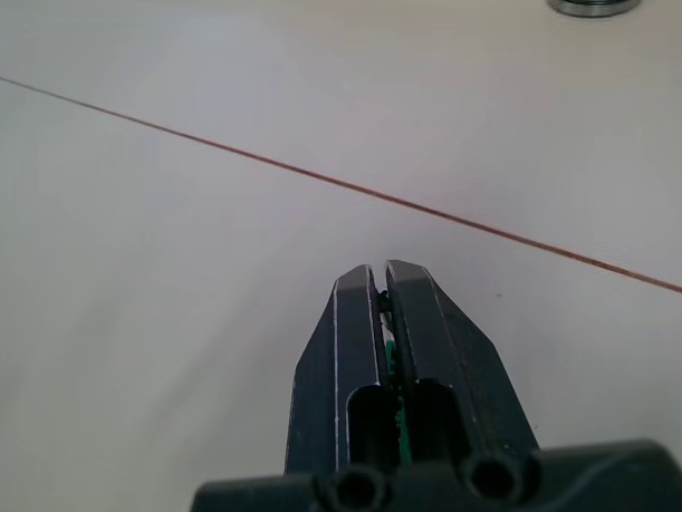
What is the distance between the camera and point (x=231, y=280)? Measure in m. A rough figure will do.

0.15

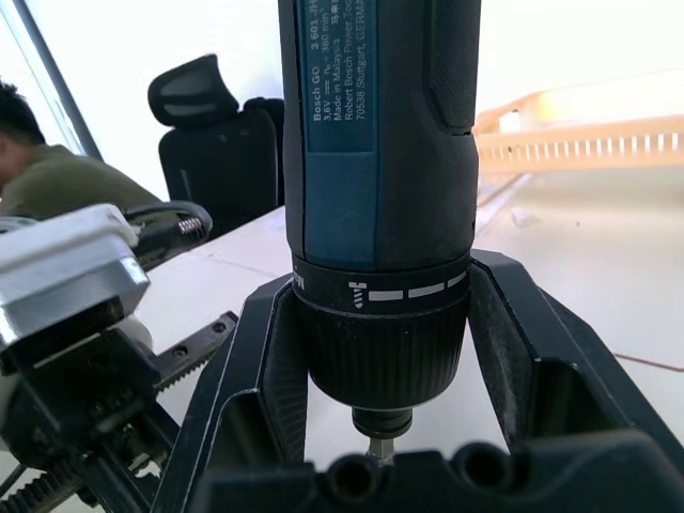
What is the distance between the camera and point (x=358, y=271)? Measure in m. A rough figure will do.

0.07

